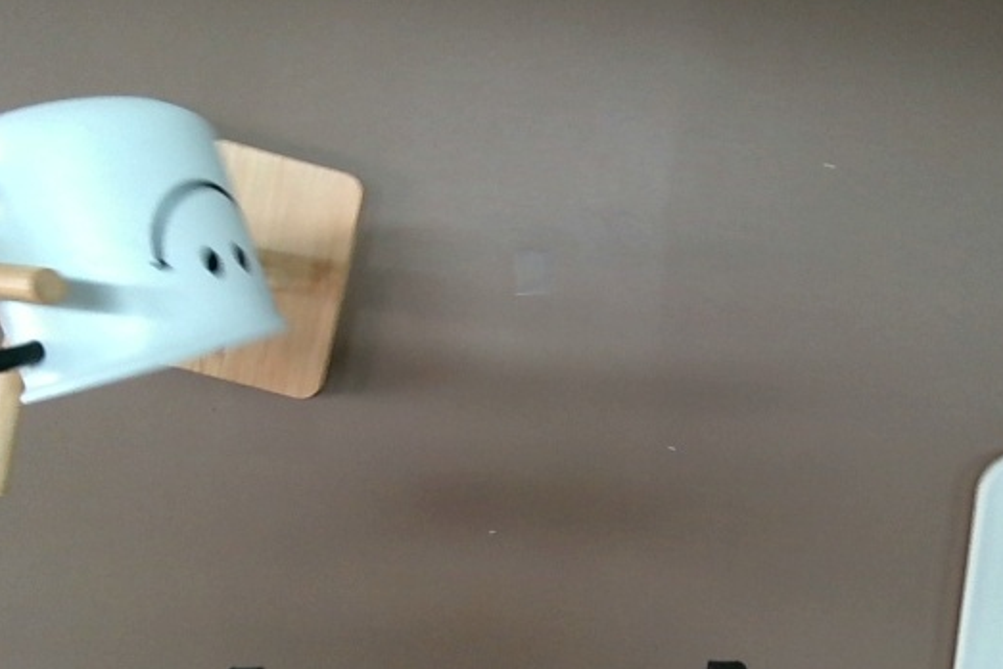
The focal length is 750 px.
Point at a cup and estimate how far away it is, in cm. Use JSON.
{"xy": [104, 190], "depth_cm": 23.8}
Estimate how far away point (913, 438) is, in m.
0.539
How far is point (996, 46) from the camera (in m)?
0.493
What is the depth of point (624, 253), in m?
0.517
